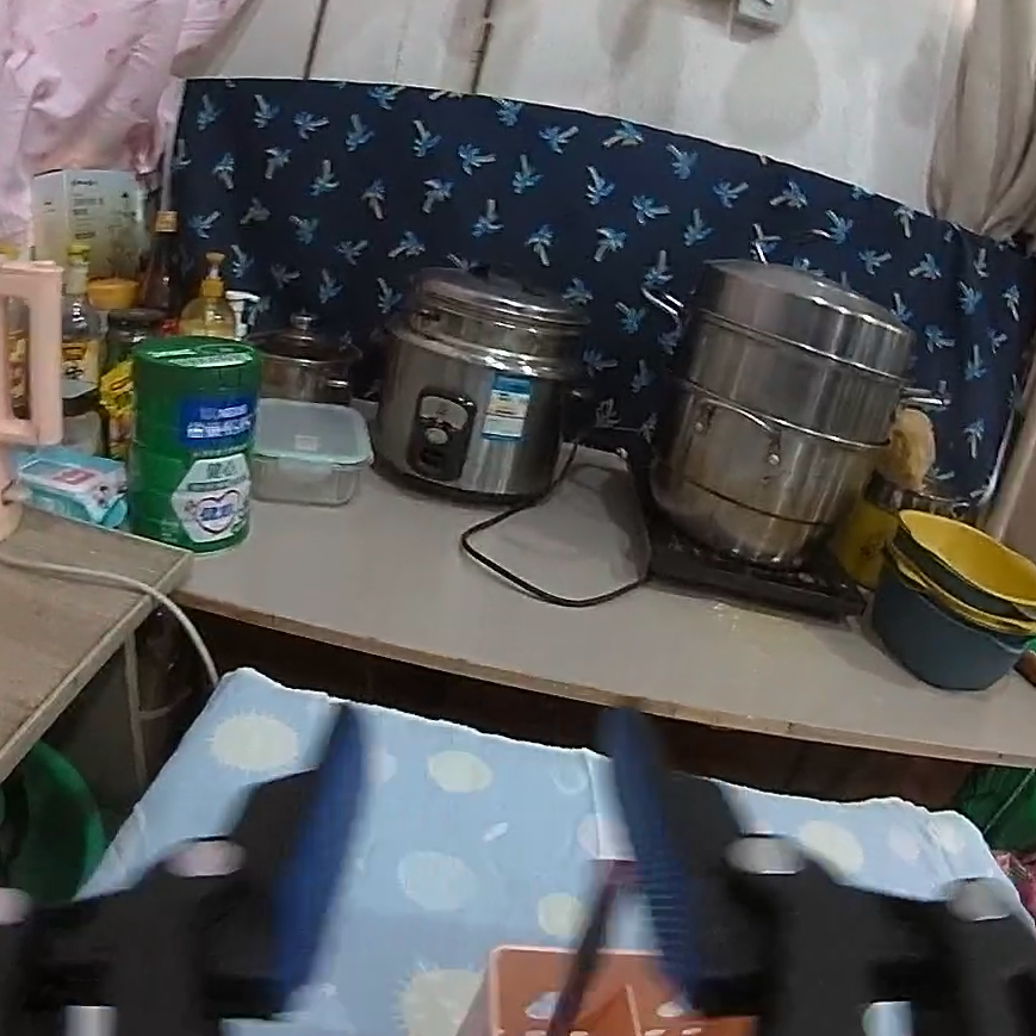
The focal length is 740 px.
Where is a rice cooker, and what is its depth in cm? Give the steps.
Pixel: (484, 352)
Edge pixels: (465, 495), (494, 277)
Apparent size = sqrt((494 - 465)^2 + (495 - 277)^2) = 220 px
Real size ≈ 25.9 cm
Depth = focal length * real size / apparent size = 740 * 25.9 / 220 = 87.1 cm
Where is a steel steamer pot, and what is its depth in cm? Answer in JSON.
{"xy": [789, 378], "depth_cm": 70.6}
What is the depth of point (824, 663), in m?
0.719
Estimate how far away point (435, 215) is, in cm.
102.1
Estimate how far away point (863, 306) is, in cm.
69.2
